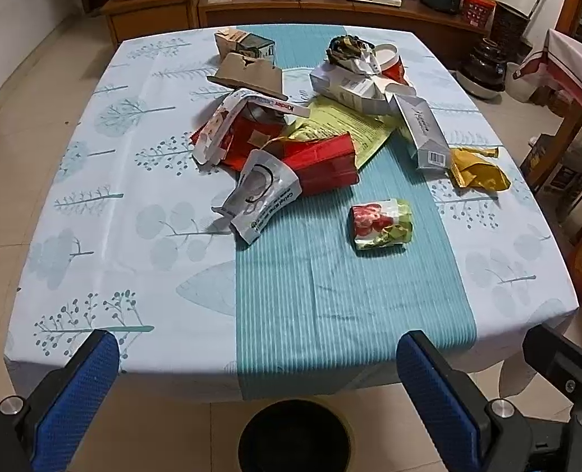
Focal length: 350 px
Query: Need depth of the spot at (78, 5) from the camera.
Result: around 2.37 m
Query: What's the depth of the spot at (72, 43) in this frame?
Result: around 2.02 m
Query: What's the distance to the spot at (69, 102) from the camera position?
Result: around 1.53 m
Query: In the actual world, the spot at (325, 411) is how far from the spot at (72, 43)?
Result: around 2.94 m
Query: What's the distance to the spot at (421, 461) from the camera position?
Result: around 0.74 m
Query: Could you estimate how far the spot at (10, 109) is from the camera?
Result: around 1.54 m
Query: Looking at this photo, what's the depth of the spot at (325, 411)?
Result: around 0.63 m
